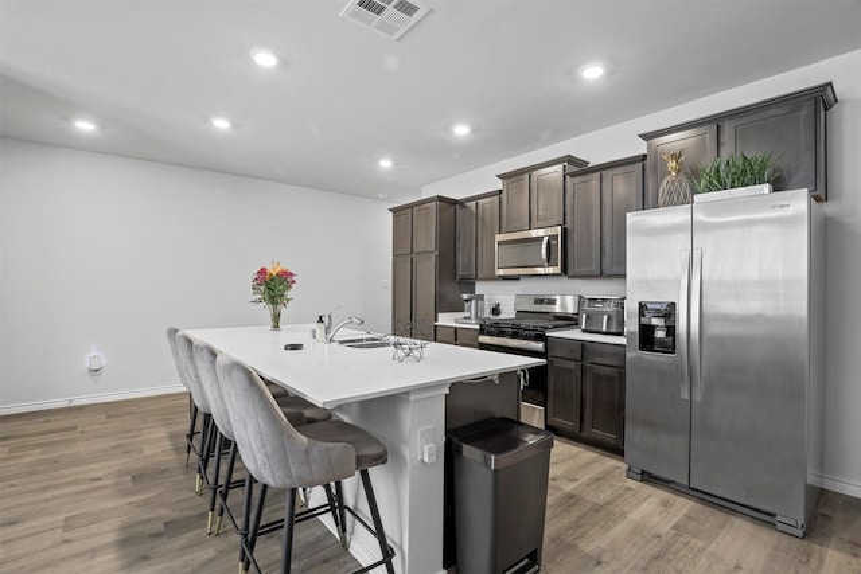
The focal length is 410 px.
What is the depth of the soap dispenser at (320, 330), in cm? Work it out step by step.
Edge pixels: (320, 314), (320, 342)
True size: about 18.7 cm
Size in the image = 342 - 314 = 28 px
Depth = focal length * true size / size in the image = 410 * 18.7 / 28 = 273.8 cm
